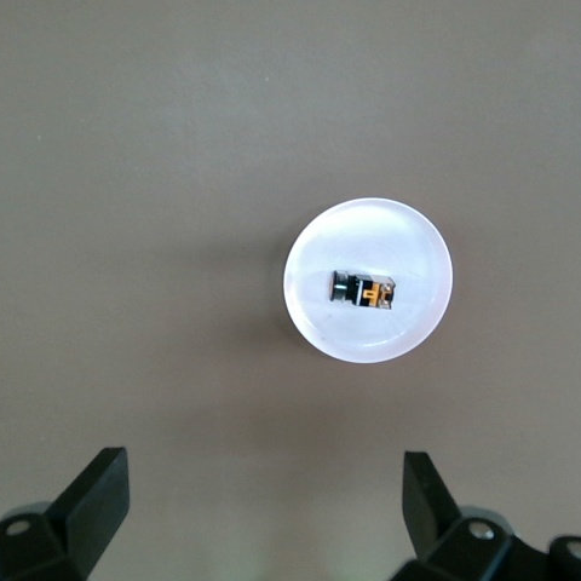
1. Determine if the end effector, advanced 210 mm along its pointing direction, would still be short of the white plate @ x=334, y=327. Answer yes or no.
yes
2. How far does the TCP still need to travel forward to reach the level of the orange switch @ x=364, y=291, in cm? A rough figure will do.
roughly 34 cm
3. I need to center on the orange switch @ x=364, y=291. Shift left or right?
right
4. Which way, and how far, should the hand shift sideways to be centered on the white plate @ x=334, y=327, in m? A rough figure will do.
right: 0.05 m
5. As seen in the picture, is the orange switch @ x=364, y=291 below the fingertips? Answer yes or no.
no
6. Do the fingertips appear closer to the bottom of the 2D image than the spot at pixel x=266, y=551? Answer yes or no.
no
